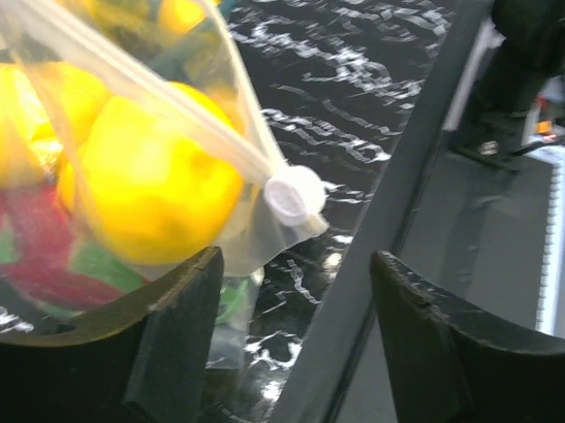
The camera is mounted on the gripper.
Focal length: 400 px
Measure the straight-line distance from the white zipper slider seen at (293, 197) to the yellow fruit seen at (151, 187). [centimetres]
6.5 cm.
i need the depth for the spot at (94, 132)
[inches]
6.2 in.
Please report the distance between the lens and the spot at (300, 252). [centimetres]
33.1 cm.
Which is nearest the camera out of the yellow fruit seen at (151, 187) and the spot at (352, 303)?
The yellow fruit seen at (151, 187).
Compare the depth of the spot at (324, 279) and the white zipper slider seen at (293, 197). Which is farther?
The spot at (324, 279).
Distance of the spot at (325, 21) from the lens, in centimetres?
52.1 cm.
